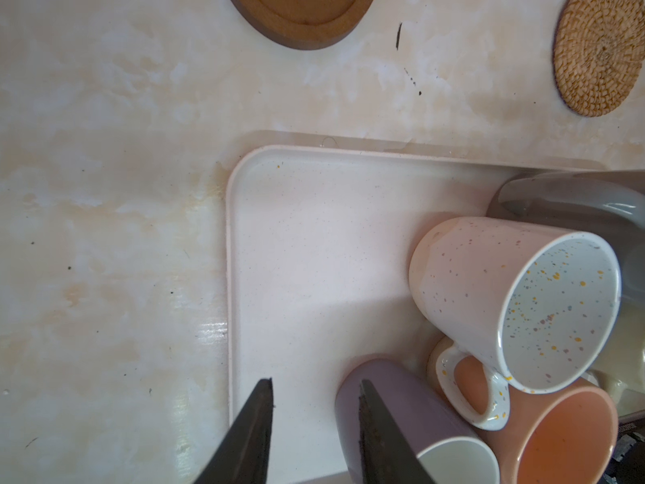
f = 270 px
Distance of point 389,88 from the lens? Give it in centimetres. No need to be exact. 20 centimetres
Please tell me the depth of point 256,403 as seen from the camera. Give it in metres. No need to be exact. 0.08 metres
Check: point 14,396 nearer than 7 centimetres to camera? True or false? false
